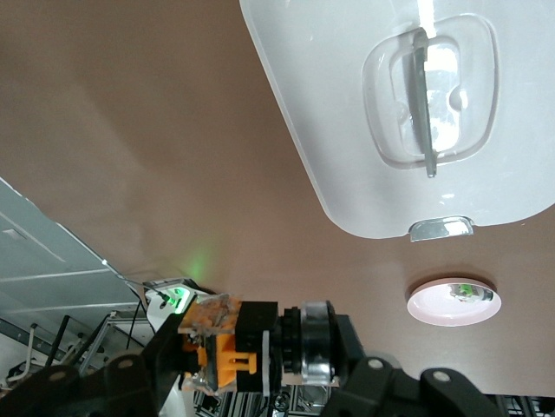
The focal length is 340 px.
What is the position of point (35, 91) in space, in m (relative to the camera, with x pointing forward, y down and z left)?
(0.500, -0.181, 0.368)

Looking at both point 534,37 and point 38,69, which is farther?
point 38,69

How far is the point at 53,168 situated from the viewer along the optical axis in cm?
61.6

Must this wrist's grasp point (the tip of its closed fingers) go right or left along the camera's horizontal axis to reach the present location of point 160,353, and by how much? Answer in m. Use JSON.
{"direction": "left", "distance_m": 0.033}

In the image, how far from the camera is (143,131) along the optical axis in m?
0.52

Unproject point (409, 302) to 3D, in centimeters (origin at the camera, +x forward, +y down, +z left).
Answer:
(73.7, 19.9, -28.5)

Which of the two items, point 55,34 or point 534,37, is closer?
point 534,37

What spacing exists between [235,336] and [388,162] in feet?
0.80

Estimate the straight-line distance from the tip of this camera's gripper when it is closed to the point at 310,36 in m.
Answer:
0.21

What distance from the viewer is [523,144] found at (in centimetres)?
28.1

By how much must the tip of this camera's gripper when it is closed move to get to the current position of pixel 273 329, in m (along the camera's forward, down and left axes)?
(-0.034, -0.017, -0.008)

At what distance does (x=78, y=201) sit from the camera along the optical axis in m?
0.68

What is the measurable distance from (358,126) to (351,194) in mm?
80

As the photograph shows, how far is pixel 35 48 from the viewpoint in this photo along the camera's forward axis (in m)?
0.45

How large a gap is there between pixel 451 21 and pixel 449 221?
0.658 feet

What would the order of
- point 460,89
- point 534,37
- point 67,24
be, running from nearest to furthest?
1. point 534,37
2. point 460,89
3. point 67,24

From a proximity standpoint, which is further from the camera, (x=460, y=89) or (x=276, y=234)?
(x=276, y=234)

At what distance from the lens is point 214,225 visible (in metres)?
0.67

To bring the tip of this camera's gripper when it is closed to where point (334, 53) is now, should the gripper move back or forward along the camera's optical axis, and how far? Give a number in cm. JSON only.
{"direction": "forward", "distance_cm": 8.8}

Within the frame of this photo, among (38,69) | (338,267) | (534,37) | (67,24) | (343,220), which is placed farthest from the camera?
(338,267)

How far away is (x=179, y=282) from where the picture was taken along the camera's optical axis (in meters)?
0.85

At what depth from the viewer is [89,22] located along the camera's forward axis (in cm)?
41.3

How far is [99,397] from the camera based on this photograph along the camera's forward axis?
0.10m

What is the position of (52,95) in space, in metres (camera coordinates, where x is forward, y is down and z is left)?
(0.499, -0.175, 0.341)

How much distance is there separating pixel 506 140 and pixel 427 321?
0.60 m

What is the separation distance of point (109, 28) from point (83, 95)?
12.1cm

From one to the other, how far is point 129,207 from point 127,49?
1.061ft
